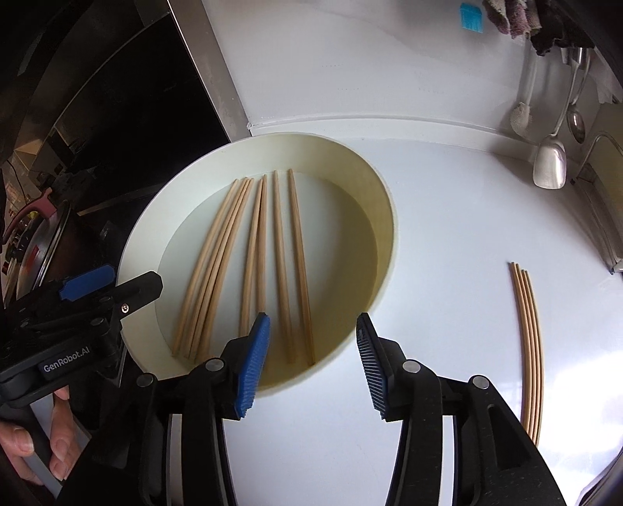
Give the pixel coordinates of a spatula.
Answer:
[551, 160]

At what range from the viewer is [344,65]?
0.253 metres

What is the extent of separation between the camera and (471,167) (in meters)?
0.291

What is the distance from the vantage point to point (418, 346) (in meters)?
0.196

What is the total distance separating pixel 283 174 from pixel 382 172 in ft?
0.444

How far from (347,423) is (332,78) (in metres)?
0.425

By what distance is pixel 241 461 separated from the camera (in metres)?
0.165

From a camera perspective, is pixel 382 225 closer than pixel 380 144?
Yes

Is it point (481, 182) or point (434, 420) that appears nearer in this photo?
point (434, 420)

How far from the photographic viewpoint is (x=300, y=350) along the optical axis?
18.9 cm

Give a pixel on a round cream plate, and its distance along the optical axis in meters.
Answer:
(150, 234), 0.250 meters

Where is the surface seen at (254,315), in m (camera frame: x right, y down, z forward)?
(-0.053, 0.045, 0.211)

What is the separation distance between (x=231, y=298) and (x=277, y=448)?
0.152 m

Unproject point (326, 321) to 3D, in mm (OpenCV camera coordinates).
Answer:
(12, 47, 197)

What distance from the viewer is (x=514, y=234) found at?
227 millimetres

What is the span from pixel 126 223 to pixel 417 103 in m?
0.575

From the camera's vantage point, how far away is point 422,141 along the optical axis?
33.1cm

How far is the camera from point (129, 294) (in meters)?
0.110

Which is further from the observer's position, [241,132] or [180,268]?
[241,132]
